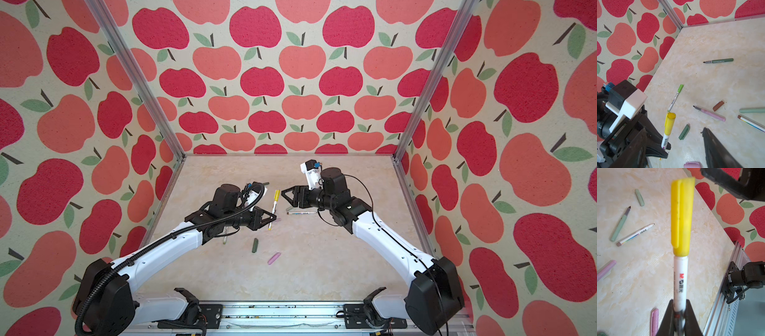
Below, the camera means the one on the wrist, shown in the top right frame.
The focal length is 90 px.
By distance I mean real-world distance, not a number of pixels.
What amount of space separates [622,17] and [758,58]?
0.68 metres

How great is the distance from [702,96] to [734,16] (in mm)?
406

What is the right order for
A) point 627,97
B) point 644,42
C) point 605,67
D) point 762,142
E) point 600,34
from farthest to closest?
1. point 644,42
2. point 605,67
3. point 600,34
4. point 762,142
5. point 627,97

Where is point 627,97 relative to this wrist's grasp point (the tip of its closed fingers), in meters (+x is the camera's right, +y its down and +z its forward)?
(-0.068, -0.028, 0.032)

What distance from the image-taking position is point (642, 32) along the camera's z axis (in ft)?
1.96

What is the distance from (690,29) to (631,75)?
502mm

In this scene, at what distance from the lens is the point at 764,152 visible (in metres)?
0.24

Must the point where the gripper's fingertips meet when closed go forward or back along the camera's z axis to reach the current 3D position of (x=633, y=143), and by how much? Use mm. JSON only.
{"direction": "back", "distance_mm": 25}

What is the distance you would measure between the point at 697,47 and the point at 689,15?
0.863 ft

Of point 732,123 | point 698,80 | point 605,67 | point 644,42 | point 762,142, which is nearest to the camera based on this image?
point 762,142

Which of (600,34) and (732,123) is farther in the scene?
(600,34)

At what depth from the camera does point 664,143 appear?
16.3cm

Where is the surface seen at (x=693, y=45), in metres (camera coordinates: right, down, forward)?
(0.074, -0.214, 0.548)

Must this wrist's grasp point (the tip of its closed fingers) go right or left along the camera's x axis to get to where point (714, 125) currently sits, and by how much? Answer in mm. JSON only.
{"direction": "right", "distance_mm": 116}

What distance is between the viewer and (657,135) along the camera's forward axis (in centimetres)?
18.4

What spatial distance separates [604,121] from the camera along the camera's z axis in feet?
0.59

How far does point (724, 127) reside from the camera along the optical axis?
0.999ft

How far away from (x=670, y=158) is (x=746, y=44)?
49.6cm

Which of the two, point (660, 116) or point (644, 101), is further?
point (660, 116)

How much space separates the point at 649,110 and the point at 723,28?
564 millimetres

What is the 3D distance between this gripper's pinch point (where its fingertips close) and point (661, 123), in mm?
392

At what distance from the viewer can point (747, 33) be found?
15.06 inches

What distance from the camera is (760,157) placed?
0.24 metres

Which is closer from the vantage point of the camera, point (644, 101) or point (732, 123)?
point (644, 101)

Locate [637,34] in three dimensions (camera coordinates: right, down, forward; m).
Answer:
(-0.282, -0.306, 0.584)

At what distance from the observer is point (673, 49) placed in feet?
2.16

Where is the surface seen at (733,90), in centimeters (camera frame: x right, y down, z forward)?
(17.6, 2.0, 33.1)
